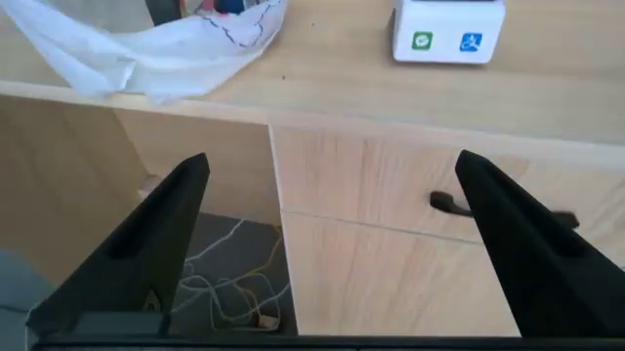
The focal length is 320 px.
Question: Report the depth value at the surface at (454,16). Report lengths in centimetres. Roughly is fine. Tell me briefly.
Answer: The surface at (454,16) sits 30 cm from the camera.

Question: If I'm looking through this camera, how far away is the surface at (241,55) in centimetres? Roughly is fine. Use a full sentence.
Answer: The estimated depth of the surface at (241,55) from the camera is 32 cm.

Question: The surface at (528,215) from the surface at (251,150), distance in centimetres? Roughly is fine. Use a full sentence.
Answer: The estimated distance from the surface at (251,150) to the surface at (528,215) is 101 cm.

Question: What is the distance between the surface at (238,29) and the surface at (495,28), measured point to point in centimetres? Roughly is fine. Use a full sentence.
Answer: The direct distance between the surface at (238,29) and the surface at (495,28) works out to 25 cm.

